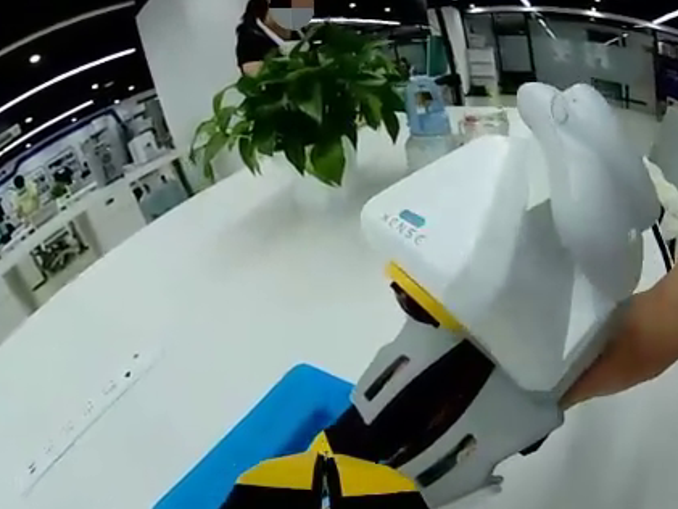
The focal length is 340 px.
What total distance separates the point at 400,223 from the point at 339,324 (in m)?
0.285

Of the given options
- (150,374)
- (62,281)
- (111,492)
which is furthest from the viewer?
(62,281)

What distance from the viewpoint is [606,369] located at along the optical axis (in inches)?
3.43

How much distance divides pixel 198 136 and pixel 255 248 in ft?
0.827

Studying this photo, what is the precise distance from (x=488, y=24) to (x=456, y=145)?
5386mm

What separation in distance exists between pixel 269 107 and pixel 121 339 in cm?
42.3

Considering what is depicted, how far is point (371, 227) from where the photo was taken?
0.095 m

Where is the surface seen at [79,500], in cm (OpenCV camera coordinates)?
(-26.2, 23.8, 19.7)

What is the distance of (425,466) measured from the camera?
0.108 m

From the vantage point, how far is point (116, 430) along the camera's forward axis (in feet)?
0.903

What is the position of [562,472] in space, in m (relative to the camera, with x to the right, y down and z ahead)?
(0.162, 0.149, 0.165)

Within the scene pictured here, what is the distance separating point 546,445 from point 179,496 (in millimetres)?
265

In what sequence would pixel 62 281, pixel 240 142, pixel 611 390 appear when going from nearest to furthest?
1. pixel 611 390
2. pixel 240 142
3. pixel 62 281

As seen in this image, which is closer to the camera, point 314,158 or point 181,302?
point 181,302

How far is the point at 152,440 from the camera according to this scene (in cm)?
26.1

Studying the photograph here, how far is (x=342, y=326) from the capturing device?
35.4 cm

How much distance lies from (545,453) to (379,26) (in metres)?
5.590

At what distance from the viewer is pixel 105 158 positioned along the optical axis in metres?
2.346

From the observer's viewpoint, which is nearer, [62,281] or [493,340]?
[493,340]

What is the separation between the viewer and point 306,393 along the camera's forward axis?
0.817 ft

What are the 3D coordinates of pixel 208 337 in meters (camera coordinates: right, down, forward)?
(-0.159, 0.099, 0.384)

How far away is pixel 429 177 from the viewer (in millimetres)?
88

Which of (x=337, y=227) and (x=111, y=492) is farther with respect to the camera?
(x=337, y=227)
